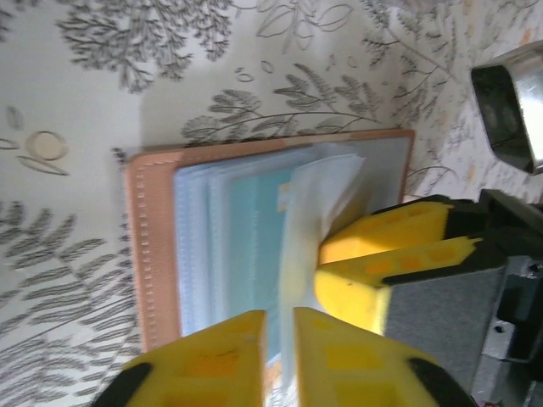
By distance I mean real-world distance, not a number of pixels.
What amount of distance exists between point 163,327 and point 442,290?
0.096 meters

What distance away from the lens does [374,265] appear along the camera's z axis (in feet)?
0.416

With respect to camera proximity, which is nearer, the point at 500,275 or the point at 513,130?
the point at 500,275

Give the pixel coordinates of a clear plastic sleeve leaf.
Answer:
[327, 181]

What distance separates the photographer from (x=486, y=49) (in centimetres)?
23.2

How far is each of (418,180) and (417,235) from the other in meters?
0.081

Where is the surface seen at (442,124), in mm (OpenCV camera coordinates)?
(113, -54, 220)

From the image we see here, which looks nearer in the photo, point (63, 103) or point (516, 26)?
point (63, 103)

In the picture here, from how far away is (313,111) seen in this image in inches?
5.39

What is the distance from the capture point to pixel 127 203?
97mm

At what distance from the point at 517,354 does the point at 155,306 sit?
0.421ft

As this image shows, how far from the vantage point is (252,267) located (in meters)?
0.137

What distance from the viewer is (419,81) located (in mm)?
185

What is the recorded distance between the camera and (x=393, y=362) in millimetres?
62

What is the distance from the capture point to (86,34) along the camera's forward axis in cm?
7.9

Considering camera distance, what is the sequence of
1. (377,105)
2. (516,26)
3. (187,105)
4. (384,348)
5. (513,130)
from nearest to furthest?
1. (384,348)
2. (187,105)
3. (513,130)
4. (377,105)
5. (516,26)

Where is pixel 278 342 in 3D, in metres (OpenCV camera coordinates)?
(0.002, 0.070, 0.166)

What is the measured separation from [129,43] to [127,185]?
3.8 cm
